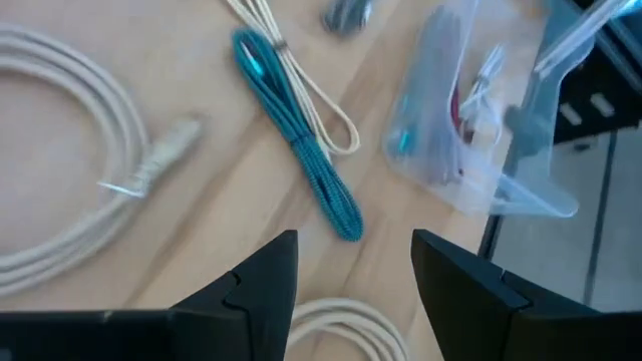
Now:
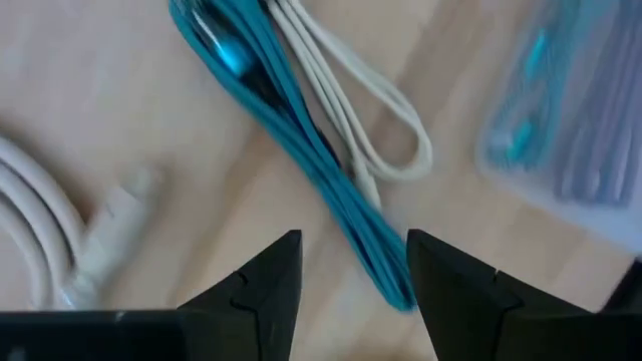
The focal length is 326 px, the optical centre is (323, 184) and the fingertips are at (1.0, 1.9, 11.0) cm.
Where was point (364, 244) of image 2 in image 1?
[327, 188]
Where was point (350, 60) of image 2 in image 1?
[315, 86]
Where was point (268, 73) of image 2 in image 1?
[273, 80]
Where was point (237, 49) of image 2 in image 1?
[260, 64]
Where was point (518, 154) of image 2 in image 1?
[404, 146]
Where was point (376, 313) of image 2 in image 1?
[330, 247]
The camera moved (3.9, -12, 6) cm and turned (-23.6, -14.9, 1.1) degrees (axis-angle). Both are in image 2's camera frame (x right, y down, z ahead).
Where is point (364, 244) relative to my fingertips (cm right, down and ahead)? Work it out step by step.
Same point in image 1: (327, 188)
Lens distortion: small
Without the rotation = (327, 188) rotated by (23.6, 14.9, -1.1) degrees = (418, 42)
Shift in y = 42 - 244 = -202 px
Pixels from centre = 42 - 184 = -142 px
Depth = (focal length · move down - pixels from centre · move ahead) / shift = (326 · (-12) - (-142) · 6) / (-202) = (-3912 - (-852)) / (-202) = -3060 / (-202) = 15.1 cm
Right of the camera = (x - centre x) · depth / focal length = (364 - 323) · 15.1 / 326 = 1.9 cm
Down from the camera = (y - centre y) · depth / focal length = (244 - 184) · 15.1 / 326 = 2.8 cm
Offset = (right, down, depth) - fingertips = (1.9, 2.8, 15.1) - (1.0, 1.9, 11.0) = (0.9, 0.9, 4.1) cm
Between the fingers? no
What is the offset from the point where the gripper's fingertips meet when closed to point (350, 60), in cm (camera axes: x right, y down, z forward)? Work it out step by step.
Same point in image 1: (315, 86)
Lens distortion: small
Without the rotation = (315, 86) rotated by (23.6, 14.9, -1.1) degrees = (408, -101)
Shift in y = -101 - 60 = -161 px
Pixels from centre = -101 - 184 = -285 px
Depth = (focal length · move down - pixels from centre · move ahead) / shift = (326 · (-12) - (-285) · 6) / (-161) = (-3912 - (-1710)) / (-161) = -2202 / (-161) = 13.7 cm
Right of the camera = (x - centre x) · depth / focal length = (350 - 323) · 13.7 / 326 = 1.1 cm
Down from the camera = (y - centre y) · depth / focal length = (60 - 184) · 13.7 / 326 = -5.2 cm
Offset = (right, down, depth) - fingertips = (1.1, -5.2, 13.7) - (1.0, 1.9, 11.0) = (0.1, -7.1, 2.7) cm
Between the fingers? no
